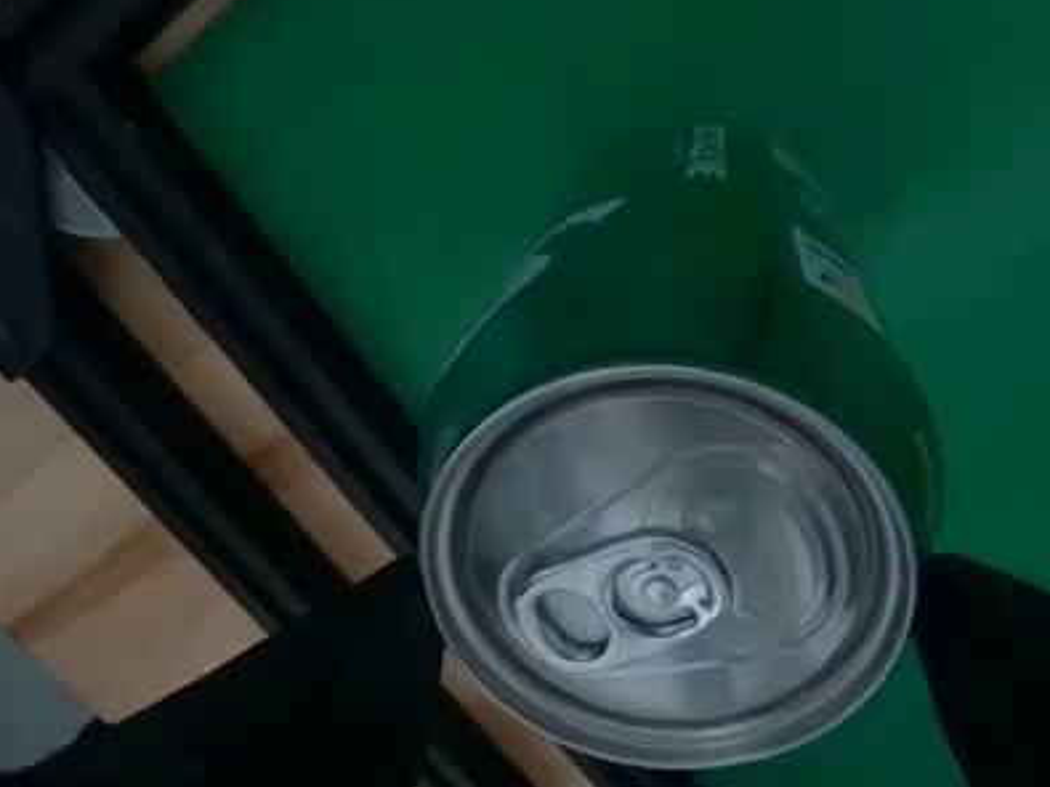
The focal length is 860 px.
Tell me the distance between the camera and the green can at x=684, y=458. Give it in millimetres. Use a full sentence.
The green can at x=684, y=458 sits 89 mm from the camera.
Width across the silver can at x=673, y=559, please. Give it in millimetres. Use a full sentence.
The silver can at x=673, y=559 is approximately 54 mm in width.
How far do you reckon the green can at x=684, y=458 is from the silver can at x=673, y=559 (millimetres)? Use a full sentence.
The real-world distance between the green can at x=684, y=458 and the silver can at x=673, y=559 is approximately 11 mm.
